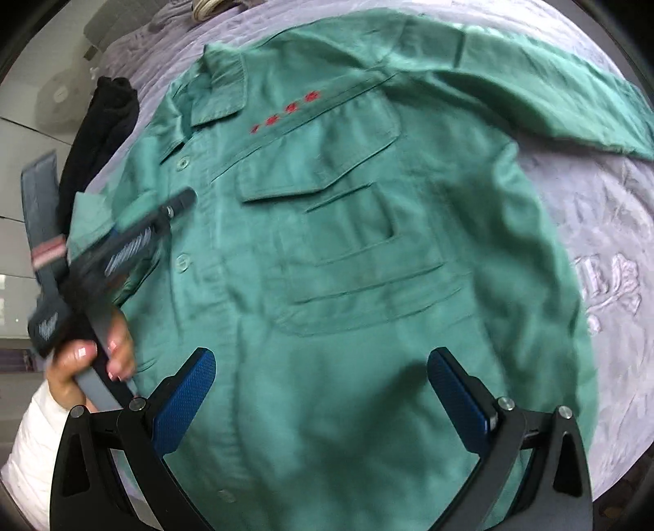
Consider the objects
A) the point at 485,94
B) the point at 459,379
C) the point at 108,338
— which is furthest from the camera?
the point at 108,338

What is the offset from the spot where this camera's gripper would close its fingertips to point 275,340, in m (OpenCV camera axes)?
(-0.029, 0.003, 0.023)

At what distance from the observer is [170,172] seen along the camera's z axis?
226 millimetres

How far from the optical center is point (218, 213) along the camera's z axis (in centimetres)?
19.5

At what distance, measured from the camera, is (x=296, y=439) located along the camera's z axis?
0.413 ft

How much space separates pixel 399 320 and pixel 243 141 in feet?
0.632

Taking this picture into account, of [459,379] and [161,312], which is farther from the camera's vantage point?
[161,312]

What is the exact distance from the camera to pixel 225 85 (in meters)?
0.214

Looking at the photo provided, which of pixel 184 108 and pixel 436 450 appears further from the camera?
pixel 184 108

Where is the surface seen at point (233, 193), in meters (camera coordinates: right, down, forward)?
(-0.072, -0.069, 0.191)

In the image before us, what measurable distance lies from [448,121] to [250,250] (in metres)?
0.169

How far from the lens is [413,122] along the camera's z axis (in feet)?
0.454

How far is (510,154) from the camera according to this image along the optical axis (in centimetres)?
10.7

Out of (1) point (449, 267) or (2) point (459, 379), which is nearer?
(2) point (459, 379)

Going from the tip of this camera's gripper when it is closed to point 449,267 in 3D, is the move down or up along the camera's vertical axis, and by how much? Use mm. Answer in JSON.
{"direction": "up", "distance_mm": 42}

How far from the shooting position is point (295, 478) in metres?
0.118

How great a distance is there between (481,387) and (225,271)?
0.179m

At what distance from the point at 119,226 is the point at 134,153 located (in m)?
0.148

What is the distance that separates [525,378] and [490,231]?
0.082m

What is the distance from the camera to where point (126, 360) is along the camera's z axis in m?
0.145

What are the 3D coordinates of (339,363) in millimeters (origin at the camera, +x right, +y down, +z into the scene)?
(10, 47, 131)

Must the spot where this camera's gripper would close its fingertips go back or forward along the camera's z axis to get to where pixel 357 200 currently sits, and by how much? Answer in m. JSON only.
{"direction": "forward", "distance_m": 0.025}

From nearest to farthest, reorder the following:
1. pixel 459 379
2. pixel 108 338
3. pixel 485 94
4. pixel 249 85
pixel 459 379 < pixel 485 94 < pixel 108 338 < pixel 249 85

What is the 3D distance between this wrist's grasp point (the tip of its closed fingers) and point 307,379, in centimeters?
2.4

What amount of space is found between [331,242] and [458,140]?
0.110 m

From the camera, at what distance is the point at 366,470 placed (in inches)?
4.17

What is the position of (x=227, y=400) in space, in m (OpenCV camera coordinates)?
(-0.063, 0.084, 0.148)
